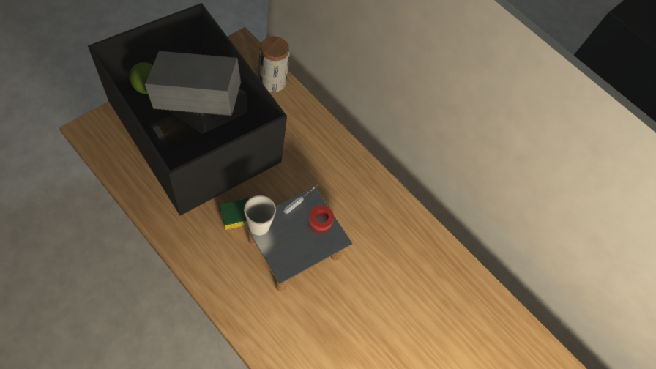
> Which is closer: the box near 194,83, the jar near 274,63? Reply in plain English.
Should be the box.
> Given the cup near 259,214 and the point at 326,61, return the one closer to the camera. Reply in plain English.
the cup near 259,214
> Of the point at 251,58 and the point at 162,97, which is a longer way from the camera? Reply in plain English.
It's the point at 251,58.
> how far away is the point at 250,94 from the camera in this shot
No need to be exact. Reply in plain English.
Maybe 1.4 meters.
